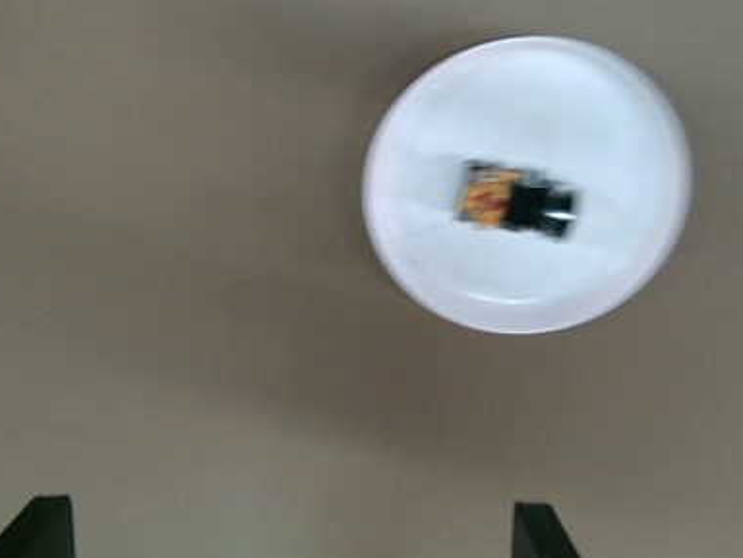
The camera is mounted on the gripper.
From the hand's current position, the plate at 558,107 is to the right.
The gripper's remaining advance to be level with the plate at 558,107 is 28 cm.
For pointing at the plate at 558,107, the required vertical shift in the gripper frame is up.
